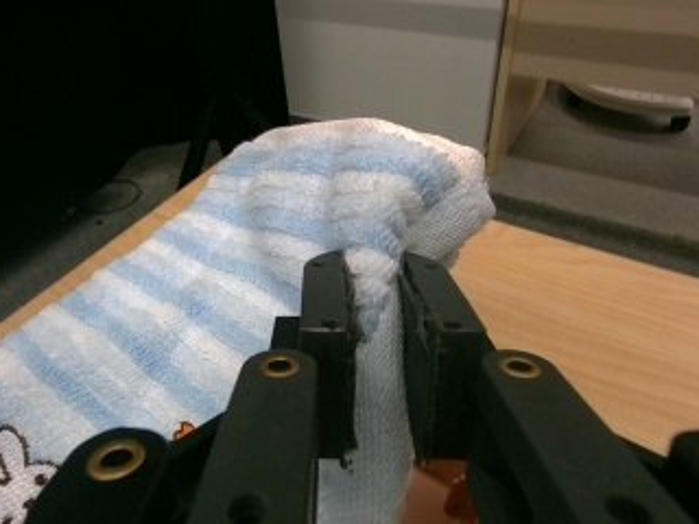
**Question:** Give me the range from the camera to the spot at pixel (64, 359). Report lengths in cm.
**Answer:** Roughly 11.7 cm.

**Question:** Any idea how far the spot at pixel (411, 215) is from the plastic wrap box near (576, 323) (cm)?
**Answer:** This photo doesn't show any plastic wrap box.

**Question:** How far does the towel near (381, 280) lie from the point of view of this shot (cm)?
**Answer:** Depth: 10.2 cm.

